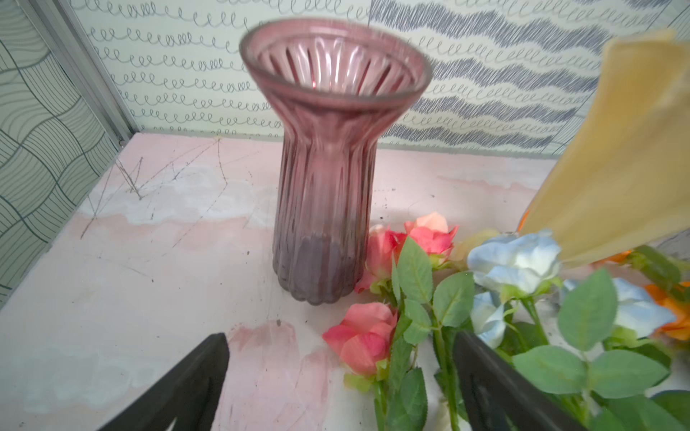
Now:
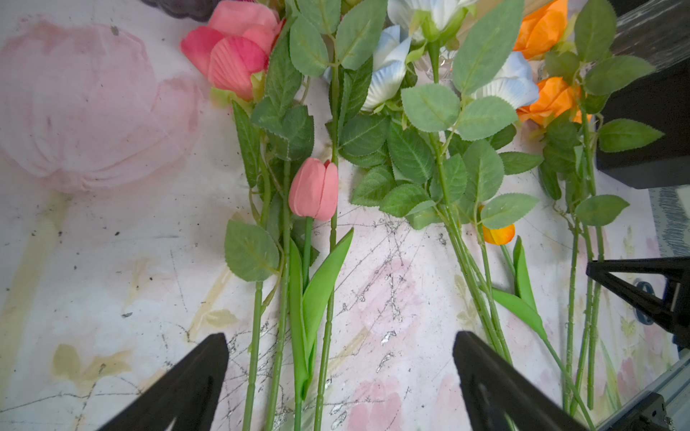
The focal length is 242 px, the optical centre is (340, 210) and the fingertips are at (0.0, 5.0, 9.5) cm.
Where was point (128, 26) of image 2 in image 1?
[286, 316]
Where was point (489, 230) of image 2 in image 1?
out of view
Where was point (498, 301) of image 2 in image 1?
out of view
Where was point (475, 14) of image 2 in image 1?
[559, 283]
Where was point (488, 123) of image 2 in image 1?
[630, 378]
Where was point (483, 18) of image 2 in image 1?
[573, 290]
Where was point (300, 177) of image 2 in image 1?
out of view
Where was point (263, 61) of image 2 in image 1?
[384, 346]
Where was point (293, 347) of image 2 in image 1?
out of view
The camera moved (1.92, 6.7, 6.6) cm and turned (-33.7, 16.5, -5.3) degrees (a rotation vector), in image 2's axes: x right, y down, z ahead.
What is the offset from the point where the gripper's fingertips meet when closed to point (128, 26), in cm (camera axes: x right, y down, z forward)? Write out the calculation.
In image 1: (286, 316)
Lens distortion: small, but non-square pixels can throw off triangulation
Depth: about 17.0 cm
Right of the camera: about -14.9 cm
Down from the camera: about -12.1 cm
From the fingertips = (right, down, depth) - fingertips = (-14.9, -12.1, 17.0) - (0.0, 5.0, 9.5) = (-14.9, -17.1, 7.5) cm
Is that point where the fingertips would close? no
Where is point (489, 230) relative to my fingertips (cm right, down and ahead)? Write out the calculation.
In image 1: out of view, so can't triangulate
Depth: about 26.5 cm
Right of the camera = (x - centre x) * depth / focal length = (489 - 340) * 26.5 / 242 = 16.3 cm
Down from the camera = (y - centre y) * depth / focal length = (230 - 210) * 26.5 / 242 = 2.2 cm
From the fingertips = (right, down, depth) - fingertips = (16.3, 2.2, 26.5) - (0.0, 5.0, 9.5) = (16.3, -2.8, 17.0) cm
Is that point where the fingertips would close? no
